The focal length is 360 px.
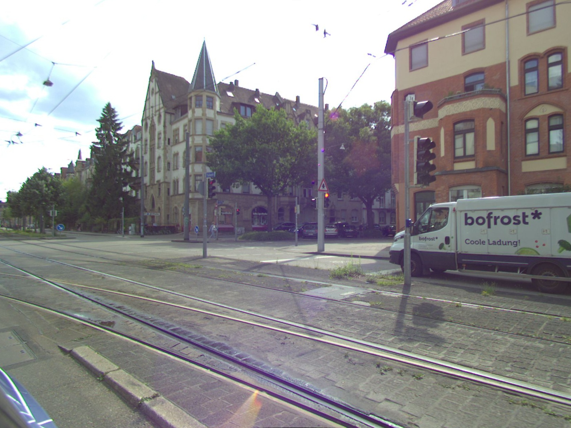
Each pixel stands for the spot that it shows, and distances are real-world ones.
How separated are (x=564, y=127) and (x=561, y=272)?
48.2ft

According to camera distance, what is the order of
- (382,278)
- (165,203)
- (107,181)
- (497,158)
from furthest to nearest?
(107,181) → (165,203) → (497,158) → (382,278)

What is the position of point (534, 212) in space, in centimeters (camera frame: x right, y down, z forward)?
(582, -3, 810)

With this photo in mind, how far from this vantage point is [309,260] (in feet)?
56.2

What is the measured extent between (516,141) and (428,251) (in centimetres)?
1411

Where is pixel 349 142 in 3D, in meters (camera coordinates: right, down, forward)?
(8.22, -8.83, 45.13)

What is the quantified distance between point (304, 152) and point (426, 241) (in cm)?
2732

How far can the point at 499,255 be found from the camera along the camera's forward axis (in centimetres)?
865

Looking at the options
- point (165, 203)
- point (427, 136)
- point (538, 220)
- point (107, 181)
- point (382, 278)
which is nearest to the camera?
point (538, 220)

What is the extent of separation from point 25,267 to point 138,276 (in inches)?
270

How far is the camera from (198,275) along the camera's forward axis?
11.3 meters

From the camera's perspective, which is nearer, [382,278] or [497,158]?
[382,278]

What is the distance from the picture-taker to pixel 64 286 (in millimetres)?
9842

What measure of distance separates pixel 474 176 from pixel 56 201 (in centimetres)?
5057

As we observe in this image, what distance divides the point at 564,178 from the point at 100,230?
61.6m

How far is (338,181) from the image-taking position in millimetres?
40673

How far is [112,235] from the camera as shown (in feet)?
177

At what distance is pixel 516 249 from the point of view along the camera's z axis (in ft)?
27.5

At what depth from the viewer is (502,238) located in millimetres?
8628

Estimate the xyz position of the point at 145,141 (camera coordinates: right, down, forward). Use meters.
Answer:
(-22.23, -11.32, 57.64)

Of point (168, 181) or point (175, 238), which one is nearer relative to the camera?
point (175, 238)

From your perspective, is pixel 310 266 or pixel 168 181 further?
pixel 168 181

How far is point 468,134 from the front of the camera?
1985 centimetres
